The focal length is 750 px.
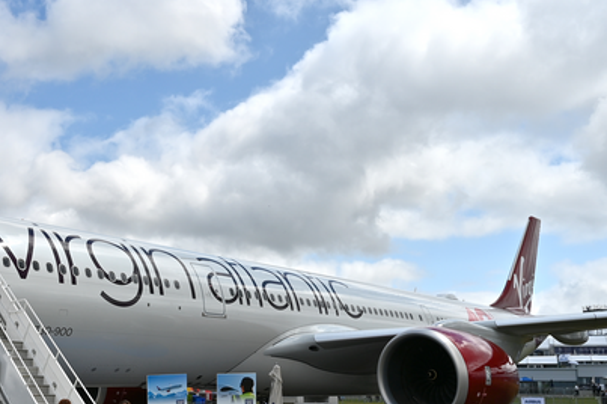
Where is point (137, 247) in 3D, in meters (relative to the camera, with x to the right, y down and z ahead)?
(-3.60, 1.01, 15.90)

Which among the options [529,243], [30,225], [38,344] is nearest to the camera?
[38,344]

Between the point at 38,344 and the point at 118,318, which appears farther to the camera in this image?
the point at 118,318

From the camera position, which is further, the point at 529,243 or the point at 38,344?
the point at 529,243

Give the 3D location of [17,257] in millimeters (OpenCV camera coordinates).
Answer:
(-5054, 978, 12655)

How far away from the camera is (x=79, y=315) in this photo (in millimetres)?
13380

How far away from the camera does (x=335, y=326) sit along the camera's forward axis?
2141 centimetres

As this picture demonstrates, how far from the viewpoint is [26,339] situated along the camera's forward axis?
10.9m

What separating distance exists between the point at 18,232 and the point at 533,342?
24209 mm

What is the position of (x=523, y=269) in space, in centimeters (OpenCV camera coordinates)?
(929, 295, 3410)

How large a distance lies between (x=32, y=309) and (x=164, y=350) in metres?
4.02

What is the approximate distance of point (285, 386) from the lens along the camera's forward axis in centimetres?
1989

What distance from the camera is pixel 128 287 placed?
47.8 ft

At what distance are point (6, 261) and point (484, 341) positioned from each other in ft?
33.8

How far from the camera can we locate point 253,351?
1828 centimetres

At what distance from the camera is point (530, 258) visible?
114 ft

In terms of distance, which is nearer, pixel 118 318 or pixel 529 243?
pixel 118 318

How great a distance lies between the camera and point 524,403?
4499cm

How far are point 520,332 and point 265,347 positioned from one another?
7.14 meters

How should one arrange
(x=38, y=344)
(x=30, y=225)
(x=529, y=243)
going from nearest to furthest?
(x=38, y=344) < (x=30, y=225) < (x=529, y=243)

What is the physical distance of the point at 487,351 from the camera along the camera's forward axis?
16551 mm

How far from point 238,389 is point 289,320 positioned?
8013 millimetres

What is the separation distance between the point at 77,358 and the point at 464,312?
19.3m
